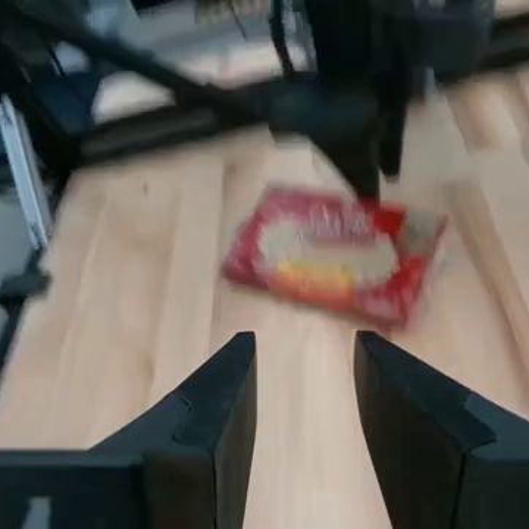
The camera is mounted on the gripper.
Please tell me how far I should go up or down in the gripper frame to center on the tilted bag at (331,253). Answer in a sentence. The TCP, moving up or down in gripper coordinates to center on the tilted bag at (331,253), needs to go 6.6 cm down.
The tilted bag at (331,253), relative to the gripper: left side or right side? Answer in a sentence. The tilted bag at (331,253) lies to the gripper's right.
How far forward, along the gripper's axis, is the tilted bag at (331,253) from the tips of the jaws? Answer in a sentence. Only counting the approach direction, the tilted bag at (331,253) is forward of the fingertip plane by 26.0 cm.
